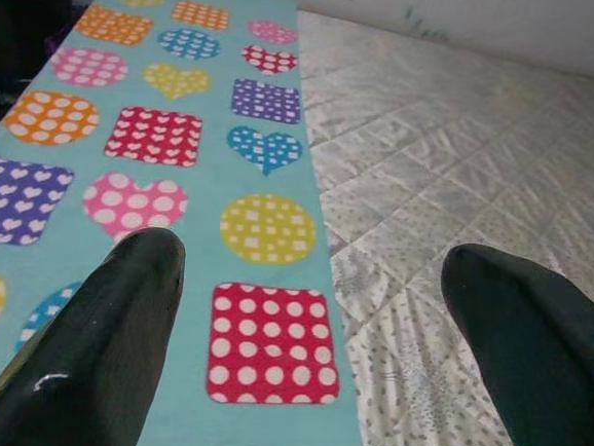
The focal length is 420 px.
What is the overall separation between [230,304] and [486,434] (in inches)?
11.83

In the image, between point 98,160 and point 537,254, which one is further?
point 537,254

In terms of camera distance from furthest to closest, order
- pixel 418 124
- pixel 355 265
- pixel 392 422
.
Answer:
1. pixel 418 124
2. pixel 355 265
3. pixel 392 422

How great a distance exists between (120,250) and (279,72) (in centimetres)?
87.0

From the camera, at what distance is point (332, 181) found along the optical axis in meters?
0.674

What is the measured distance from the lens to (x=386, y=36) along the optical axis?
1.234 m

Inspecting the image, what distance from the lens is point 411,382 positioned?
0.453 meters

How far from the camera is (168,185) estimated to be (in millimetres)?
567

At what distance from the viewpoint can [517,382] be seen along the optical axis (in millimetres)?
74

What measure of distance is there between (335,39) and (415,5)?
0.326 metres

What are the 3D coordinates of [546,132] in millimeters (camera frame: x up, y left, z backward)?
(221, -605, -1021)

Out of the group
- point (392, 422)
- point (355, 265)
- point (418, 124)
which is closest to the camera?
point (392, 422)

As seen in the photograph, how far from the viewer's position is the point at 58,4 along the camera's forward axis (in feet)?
3.453

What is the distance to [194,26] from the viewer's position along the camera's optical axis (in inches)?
36.70

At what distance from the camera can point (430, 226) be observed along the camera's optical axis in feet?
2.131

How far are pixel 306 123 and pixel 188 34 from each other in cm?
35.8

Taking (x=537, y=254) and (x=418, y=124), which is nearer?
(x=537, y=254)

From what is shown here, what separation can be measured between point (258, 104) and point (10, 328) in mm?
546

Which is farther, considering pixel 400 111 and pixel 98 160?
pixel 400 111

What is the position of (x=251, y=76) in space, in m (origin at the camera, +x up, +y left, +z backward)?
(0.296, 0.093, -0.843)

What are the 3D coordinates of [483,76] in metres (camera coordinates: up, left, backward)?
(0.416, -0.530, -1.194)

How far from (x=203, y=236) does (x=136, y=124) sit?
0.250m

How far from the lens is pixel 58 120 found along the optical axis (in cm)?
60.5
